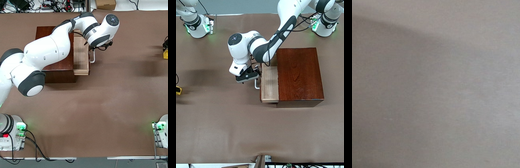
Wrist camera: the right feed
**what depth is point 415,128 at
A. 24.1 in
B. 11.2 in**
B

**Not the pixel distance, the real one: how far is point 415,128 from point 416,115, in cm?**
1.2 cm

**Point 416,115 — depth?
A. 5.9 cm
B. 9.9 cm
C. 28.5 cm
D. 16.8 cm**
C

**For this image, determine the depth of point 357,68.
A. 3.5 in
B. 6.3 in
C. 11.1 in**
C

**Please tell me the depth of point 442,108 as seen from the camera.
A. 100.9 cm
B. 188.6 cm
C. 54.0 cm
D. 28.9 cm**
D

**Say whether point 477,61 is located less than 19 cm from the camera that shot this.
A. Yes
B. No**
B

